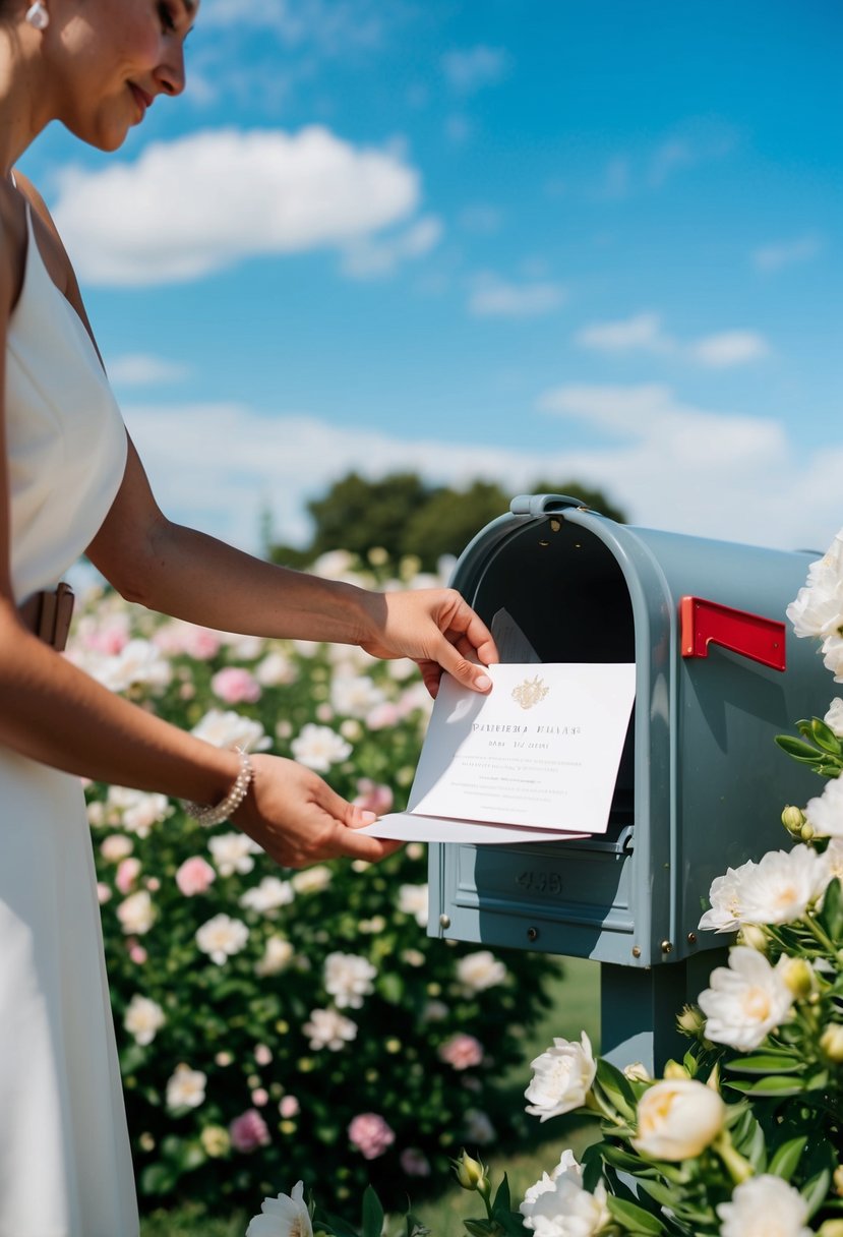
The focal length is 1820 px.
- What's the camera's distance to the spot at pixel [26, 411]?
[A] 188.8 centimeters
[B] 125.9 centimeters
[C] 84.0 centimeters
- B
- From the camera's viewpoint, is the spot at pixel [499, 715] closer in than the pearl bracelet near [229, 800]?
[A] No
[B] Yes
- A
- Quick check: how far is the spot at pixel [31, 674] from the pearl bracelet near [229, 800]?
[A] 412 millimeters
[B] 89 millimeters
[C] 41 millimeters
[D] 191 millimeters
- D
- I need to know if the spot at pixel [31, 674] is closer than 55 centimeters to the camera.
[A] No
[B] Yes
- A
